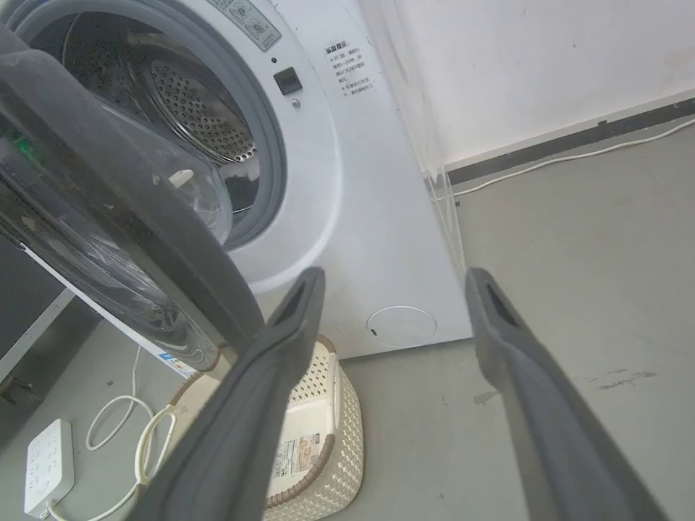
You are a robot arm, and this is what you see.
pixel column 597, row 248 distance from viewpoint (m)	0.621
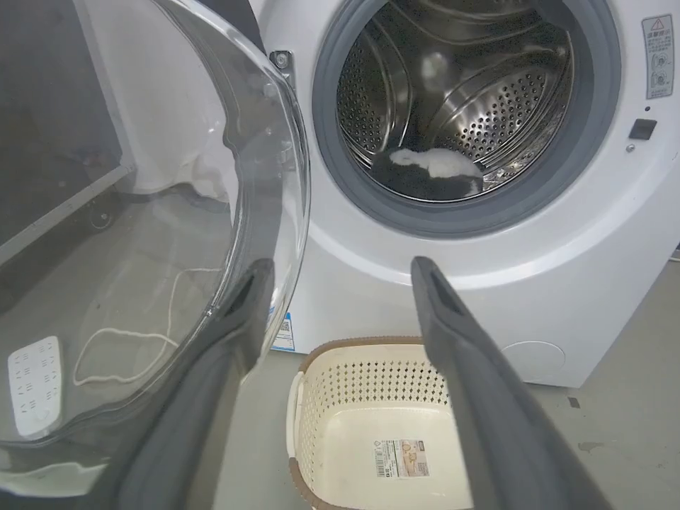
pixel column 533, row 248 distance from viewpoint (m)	0.472
